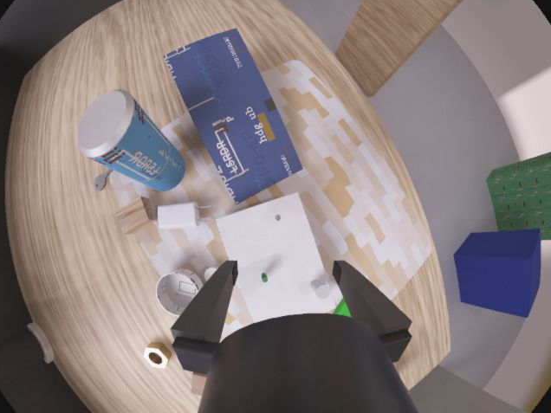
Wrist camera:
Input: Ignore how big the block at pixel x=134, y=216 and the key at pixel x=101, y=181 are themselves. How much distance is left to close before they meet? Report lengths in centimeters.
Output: roughly 5.4 cm
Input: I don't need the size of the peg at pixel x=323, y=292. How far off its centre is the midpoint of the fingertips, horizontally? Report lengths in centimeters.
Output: roughly 5.1 cm
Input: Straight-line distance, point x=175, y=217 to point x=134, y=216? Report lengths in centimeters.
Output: roughly 5.1 cm
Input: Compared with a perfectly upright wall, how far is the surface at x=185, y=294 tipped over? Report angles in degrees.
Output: roughly 90°
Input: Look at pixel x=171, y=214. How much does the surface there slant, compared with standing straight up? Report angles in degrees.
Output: roughly 90°
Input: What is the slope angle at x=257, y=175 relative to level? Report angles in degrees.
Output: roughly 24°
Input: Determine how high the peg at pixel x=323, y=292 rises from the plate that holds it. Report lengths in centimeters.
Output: roughly 2.2 cm
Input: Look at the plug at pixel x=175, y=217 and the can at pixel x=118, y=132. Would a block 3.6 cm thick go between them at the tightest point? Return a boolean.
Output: false
